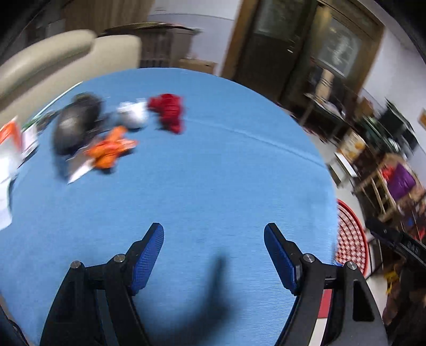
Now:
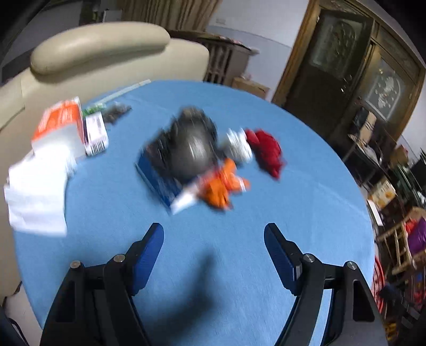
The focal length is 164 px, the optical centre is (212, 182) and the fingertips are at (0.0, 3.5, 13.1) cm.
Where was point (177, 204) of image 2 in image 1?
[74, 175]
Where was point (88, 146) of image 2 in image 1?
[23, 152]
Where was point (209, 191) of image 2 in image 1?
[97, 156]
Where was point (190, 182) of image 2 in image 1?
[76, 153]
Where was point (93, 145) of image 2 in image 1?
[27, 150]
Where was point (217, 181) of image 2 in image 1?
[102, 146]
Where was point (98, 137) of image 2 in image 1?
[32, 142]
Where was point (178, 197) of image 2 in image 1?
[75, 169]
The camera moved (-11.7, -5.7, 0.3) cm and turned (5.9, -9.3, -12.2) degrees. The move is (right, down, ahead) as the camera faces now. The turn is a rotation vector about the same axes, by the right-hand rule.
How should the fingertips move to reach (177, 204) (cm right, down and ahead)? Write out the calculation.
Match in image 1: (74, 175)
Lens distortion: too large to triangulate
Estimated depth ≈ 19.9 cm
Right of the camera = (x - centre x) * depth / focal length = (177 - 212) * 19.9 / 164 = -4.2 cm
Down from the camera = (y - centre y) * depth / focal length = (204 - 182) * 19.9 / 164 = 2.7 cm
From the fingertips = (right, down, depth) - fingertips = (-4.2, 2.7, 19.9) - (0.0, 3.5, 13.1) = (-4.2, -0.8, 6.8) cm
Would the fingertips close on that exact spot? no
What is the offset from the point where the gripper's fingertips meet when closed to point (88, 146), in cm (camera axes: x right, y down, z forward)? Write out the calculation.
Match in image 1: (23, 152)
Lens distortion: too large to triangulate
Estimated depth ≈ 22.1 cm
Right of the camera ≈ -21.6 cm
Down from the camera ≈ -6.2 cm
From the fingertips = (right, down, depth) - fingertips = (-21.6, -6.2, 22.1) - (0.0, 3.5, 13.1) = (-21.6, -9.7, 9.0) cm
Would the fingertips close on that exact spot? no
